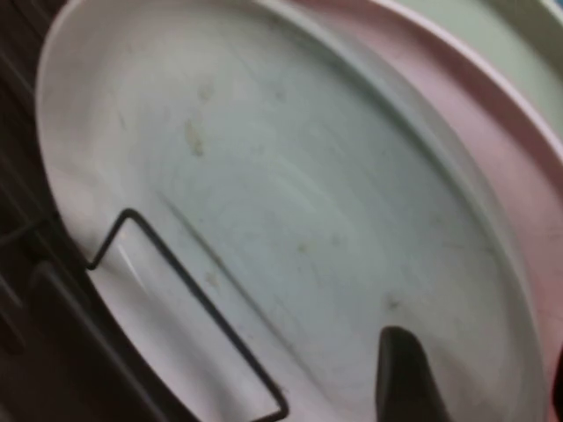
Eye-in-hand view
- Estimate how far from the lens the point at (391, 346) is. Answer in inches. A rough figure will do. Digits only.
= 4
